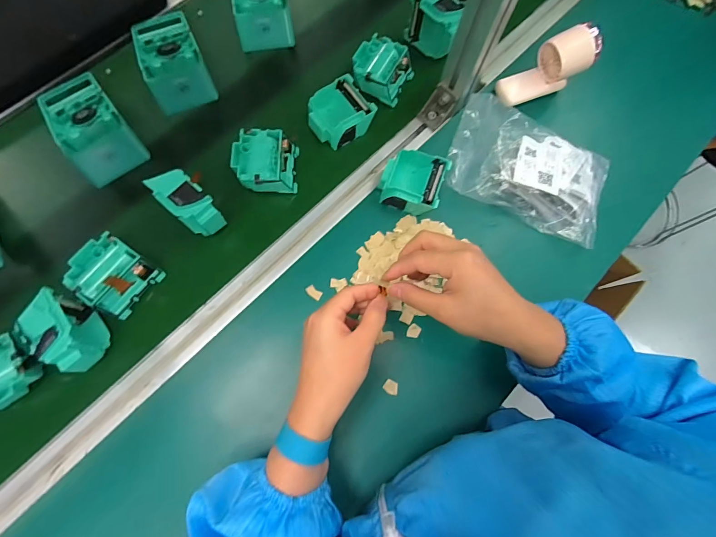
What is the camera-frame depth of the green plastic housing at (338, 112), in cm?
51.4
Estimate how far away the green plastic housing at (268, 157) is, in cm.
48.7
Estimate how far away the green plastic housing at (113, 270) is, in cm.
43.0
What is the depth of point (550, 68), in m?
0.47
